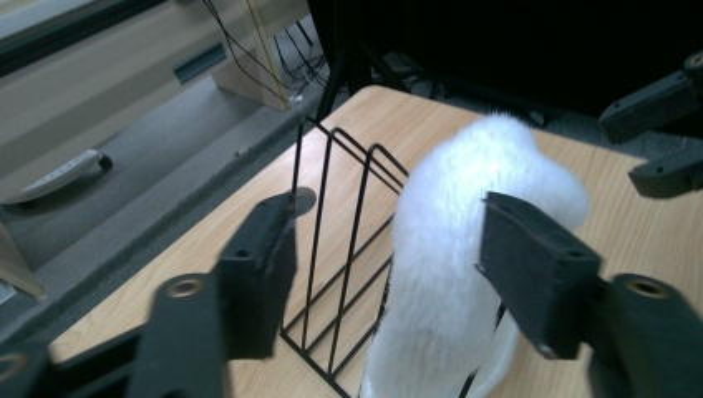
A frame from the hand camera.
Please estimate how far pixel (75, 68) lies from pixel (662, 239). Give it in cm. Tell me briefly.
Close to 135.9 cm.
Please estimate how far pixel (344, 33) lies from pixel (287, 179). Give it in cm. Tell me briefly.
Close to 97.1 cm.
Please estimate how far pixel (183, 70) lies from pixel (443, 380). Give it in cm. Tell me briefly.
Close to 139.1 cm.
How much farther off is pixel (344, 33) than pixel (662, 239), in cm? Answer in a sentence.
It's 93.7 cm deeper.
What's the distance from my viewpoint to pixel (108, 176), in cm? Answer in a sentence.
I'd say 155.1 cm.
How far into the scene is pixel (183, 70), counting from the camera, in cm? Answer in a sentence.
I'd estimate 126.8 cm.
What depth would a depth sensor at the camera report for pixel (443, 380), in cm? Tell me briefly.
Around 15.1 cm.
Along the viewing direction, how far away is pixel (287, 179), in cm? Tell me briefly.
46.5 cm, roughly.
